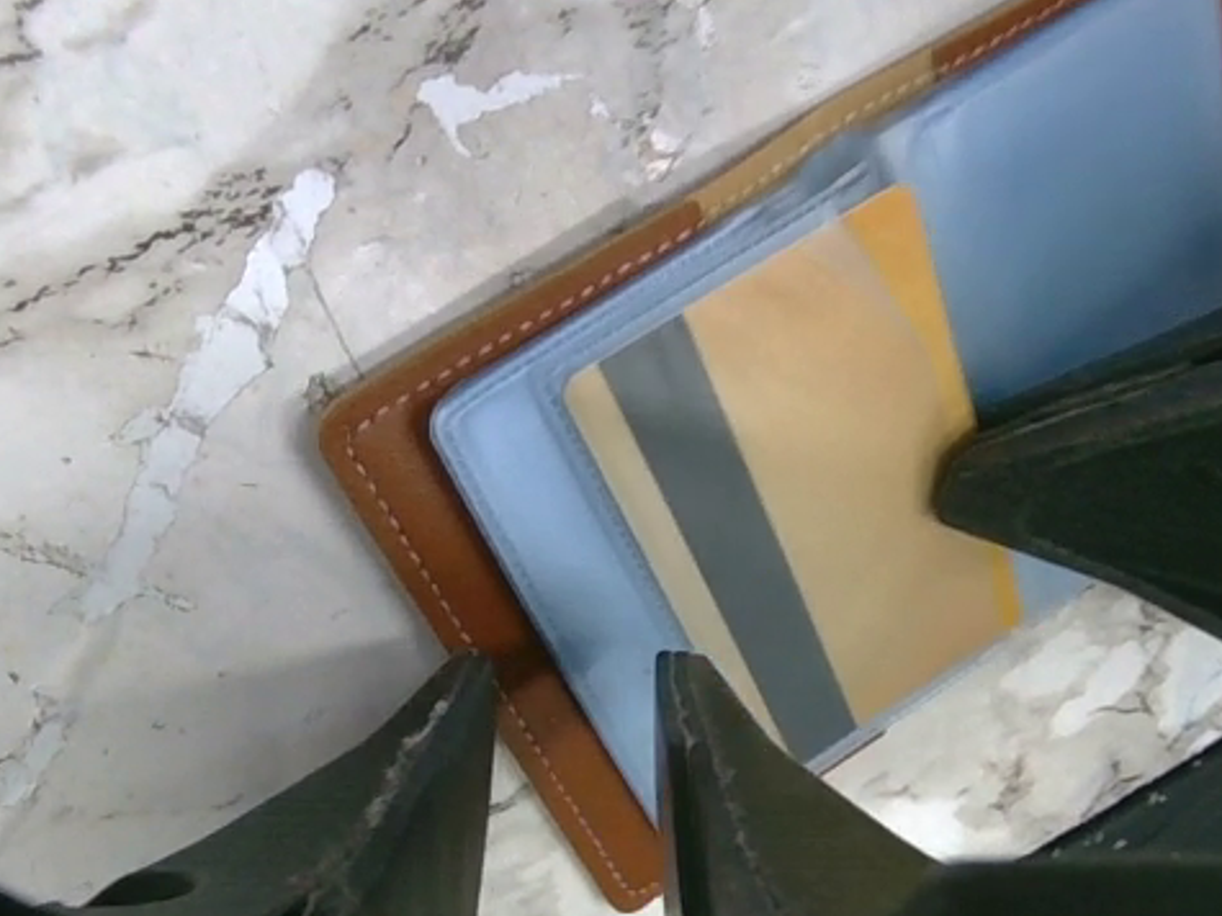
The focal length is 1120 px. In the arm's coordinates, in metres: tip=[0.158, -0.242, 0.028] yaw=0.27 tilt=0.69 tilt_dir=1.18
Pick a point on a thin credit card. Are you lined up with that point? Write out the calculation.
Thin credit card: pixel (770, 420)
Where the gripper would land if it went straight down: (543, 640)
Error right in the image ≈ 0.034 m
Error up in the image ≈ 0.029 m
Image right, in the arm's axes = (cos(yaw), sin(yaw)) = (cos(0.27), sin(0.27)) = (0.964, 0.267)
Image up, in the arm's axes = (-sin(yaw), cos(yaw)) = (-0.267, 0.964)
Move = error right · image right + error up · image up = 0.034 · (0.964, 0.267) + 0.029 · (-0.267, 0.964) = (0.025, 0.037) m
New position = tip + move = (0.158, -0.242) + (0.025, 0.037) = (0.183, -0.205) m
Distance to move = √(0.025² + 0.037²) = 0.045 m
Lined up (within 0.02 m)? 0.045 ≥ 0.02, so no
